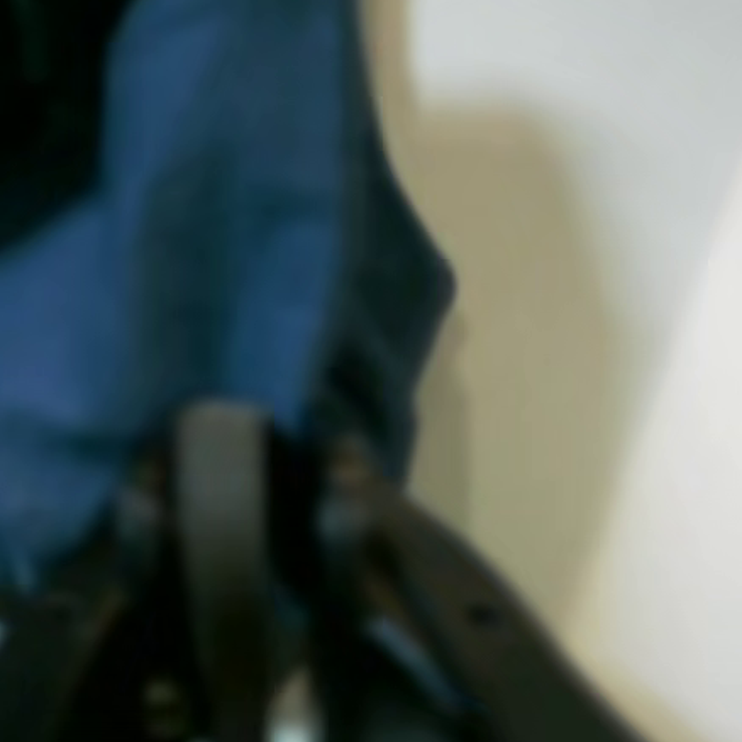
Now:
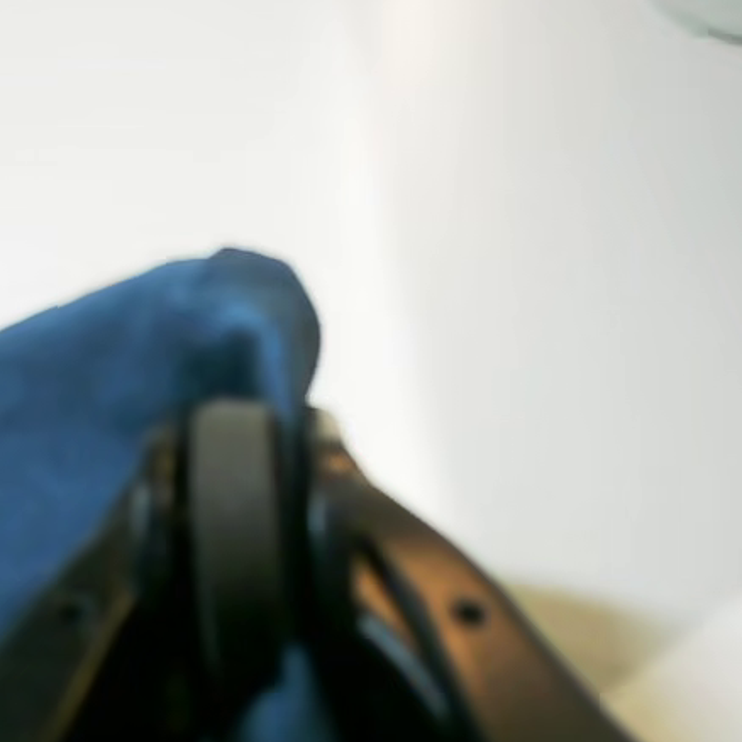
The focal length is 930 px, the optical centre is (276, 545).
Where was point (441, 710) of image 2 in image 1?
on the gripper
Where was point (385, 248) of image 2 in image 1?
out of view
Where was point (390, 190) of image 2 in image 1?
out of view
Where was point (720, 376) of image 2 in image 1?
out of view
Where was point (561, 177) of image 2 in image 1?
out of view
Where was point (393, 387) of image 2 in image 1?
out of view
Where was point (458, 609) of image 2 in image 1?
on the gripper
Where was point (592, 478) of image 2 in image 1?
out of view
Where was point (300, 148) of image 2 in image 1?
out of view
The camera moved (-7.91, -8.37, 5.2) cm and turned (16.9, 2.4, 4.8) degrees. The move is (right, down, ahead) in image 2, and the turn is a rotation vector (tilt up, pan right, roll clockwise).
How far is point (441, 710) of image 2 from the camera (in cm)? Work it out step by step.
Match in image 1: it moves with the camera, so can't triangulate
Depth by eye ~ 7.5 cm
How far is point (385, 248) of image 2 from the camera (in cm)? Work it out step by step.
Match in image 1: out of view, so can't triangulate
Depth by eye ~ 21.7 cm
